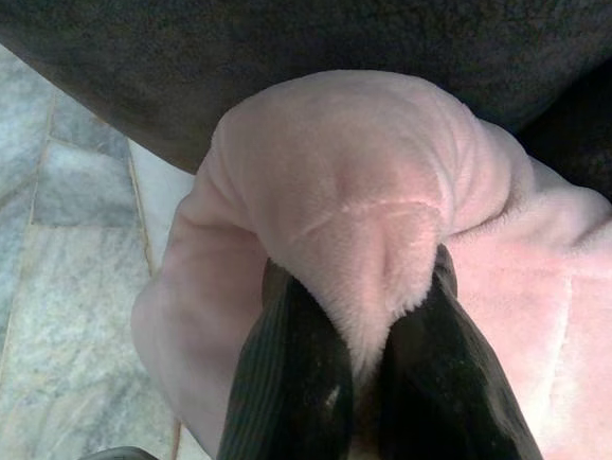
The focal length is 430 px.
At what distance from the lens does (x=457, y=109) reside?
0.356ft

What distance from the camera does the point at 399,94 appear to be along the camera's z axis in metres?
0.094

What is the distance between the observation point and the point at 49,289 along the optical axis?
38.1 cm

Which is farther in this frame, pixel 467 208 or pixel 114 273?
pixel 114 273

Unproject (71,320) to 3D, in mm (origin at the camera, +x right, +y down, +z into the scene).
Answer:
(-206, 80, 379)

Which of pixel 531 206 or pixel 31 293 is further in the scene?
pixel 31 293

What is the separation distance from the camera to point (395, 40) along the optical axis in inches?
4.07

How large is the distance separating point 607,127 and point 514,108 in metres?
0.028

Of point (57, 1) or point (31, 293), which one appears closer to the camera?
point (57, 1)

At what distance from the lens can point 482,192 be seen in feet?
0.366

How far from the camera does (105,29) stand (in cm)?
12.3

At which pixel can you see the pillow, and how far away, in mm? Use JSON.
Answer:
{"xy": [359, 213], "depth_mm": 58}

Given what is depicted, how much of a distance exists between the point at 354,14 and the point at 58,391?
0.400m

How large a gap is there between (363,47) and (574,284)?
9.0cm

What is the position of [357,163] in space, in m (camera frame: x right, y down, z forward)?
(0.008, -0.010, 0.062)

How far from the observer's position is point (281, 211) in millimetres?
64

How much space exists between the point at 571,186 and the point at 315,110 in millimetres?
103

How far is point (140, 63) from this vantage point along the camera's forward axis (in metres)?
0.138
